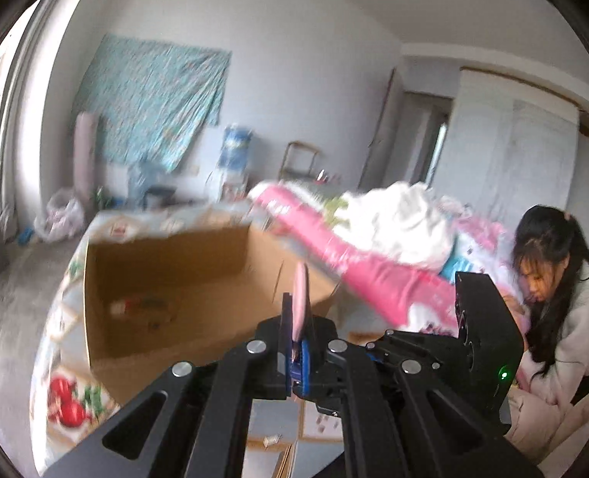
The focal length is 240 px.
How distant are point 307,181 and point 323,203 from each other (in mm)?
213

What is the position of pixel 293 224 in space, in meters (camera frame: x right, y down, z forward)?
(-0.002, -0.045, 0.753)

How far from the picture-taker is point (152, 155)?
5.403 feet

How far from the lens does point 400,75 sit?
7.706ft

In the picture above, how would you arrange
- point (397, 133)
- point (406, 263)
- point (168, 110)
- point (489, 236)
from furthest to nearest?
1. point (397, 133)
2. point (168, 110)
3. point (489, 236)
4. point (406, 263)

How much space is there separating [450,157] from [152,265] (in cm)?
288.6

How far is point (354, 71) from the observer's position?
2.108 meters

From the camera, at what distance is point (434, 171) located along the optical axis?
236.2cm

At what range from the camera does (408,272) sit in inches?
23.86

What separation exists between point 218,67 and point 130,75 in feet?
2.515

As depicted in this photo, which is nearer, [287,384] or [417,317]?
[287,384]

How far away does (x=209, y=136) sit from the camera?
6.043 ft

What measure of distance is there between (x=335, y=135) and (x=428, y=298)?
7.682 ft

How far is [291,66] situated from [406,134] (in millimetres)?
1992

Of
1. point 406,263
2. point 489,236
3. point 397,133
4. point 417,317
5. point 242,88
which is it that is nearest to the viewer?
point 417,317

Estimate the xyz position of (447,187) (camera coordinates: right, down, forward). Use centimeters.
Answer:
(174.0, -59.8, 223.8)

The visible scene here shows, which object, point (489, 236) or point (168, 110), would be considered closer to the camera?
point (489, 236)

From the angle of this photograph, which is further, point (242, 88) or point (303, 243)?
point (242, 88)

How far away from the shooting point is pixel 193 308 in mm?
348

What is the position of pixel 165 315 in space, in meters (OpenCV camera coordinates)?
(-0.201, 0.118, 0.313)

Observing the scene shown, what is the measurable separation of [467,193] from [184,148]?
2.857 metres

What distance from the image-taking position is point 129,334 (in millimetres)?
256

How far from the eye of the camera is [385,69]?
2.241m
